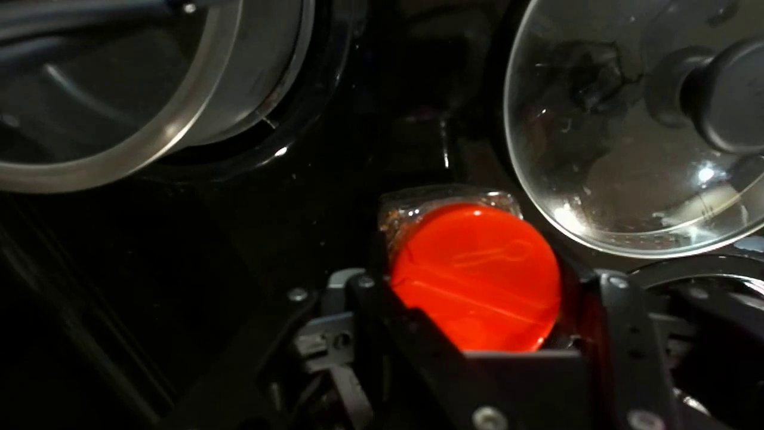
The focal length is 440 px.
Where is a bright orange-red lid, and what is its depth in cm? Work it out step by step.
Location: (476, 272)
Opposite edges: (416, 229), (551, 327)
Span in the image = sqrt((551 - 416)**2 + (327 - 229)**2) = 167 px
True span ~ 5.5 cm
Distance from the camera = focal length * true span / span in the image = 440 * 5.5 / 167 = 14.5 cm
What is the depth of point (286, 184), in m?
0.302
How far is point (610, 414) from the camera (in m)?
0.072
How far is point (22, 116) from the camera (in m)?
0.216
